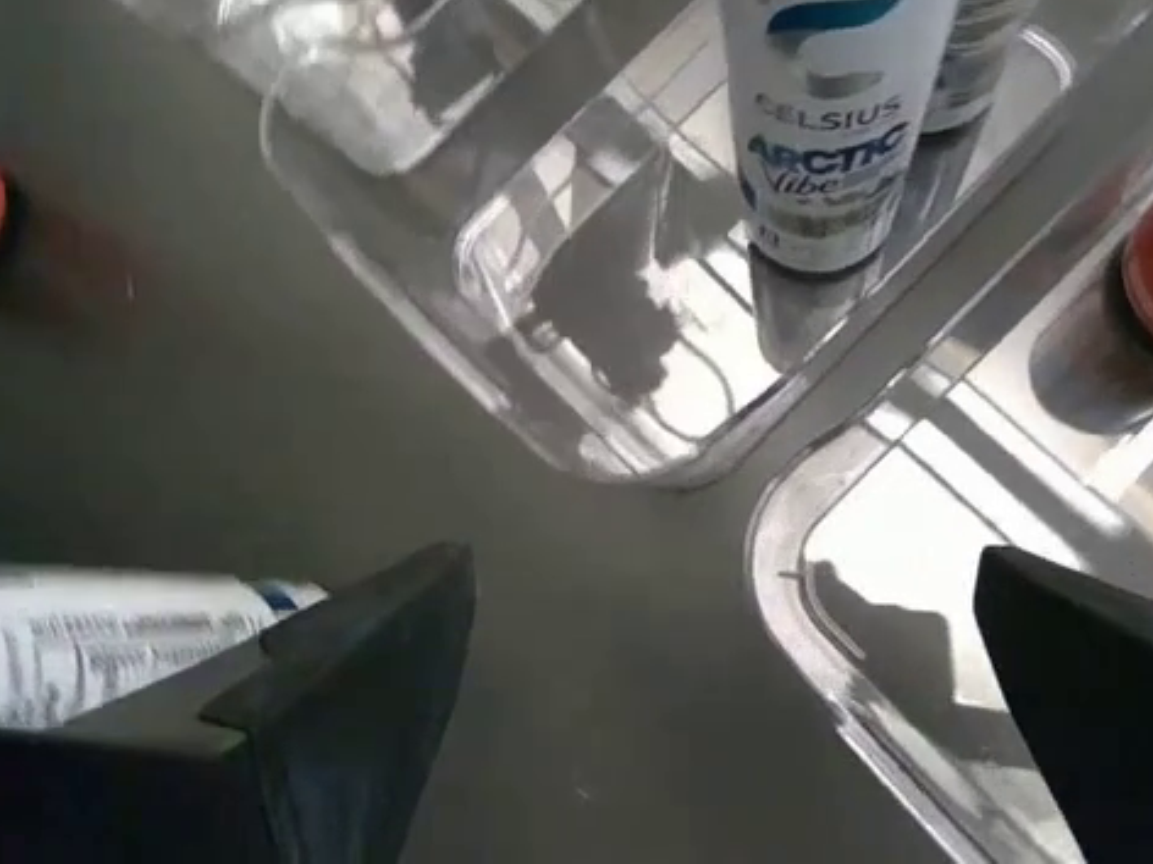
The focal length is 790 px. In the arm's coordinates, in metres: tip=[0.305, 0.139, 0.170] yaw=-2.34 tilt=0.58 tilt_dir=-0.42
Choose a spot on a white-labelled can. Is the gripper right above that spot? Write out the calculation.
White-labelled can: pixel (89, 633)
Where the gripper would land: (791, 569)
Gap right in the picture: about -0.154 m
Gap up in the picture: about -0.016 m
Picture right, in the arm's axes = (cos(yaw), sin(yaw)) = (cos(-2.34), sin(-2.34)) = (-0.696, -0.718)
Picture up, in the arm's axes = (-sin(yaw), cos(yaw)) = (0.718, -0.696)
Move = gap right * picture right + gap up * picture up = -0.154 * (-0.696, -0.718) + (-0.016) * (0.718, -0.696) = (0.096, 0.122) m
New position = tip + move = (0.305, 0.139) + (0.096, 0.122) = (0.401, 0.261) m
Length of the move = sqrt(0.096^2 + 0.122^2) = 0.155 m
Lined up (within 0.02 m)? 0.155 >= 0.02, so no
